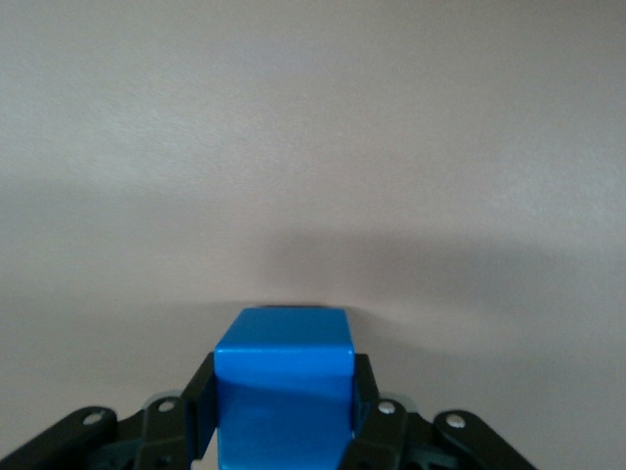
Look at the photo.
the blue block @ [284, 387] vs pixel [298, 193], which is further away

Pixel [298, 193]

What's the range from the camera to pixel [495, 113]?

17.7cm

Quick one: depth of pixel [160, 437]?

10.1cm

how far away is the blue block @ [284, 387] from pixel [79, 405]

13.4cm

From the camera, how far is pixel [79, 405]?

20.0cm

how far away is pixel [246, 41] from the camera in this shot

17.8cm

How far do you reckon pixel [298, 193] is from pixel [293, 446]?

10.9cm

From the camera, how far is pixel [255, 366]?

13.9cm

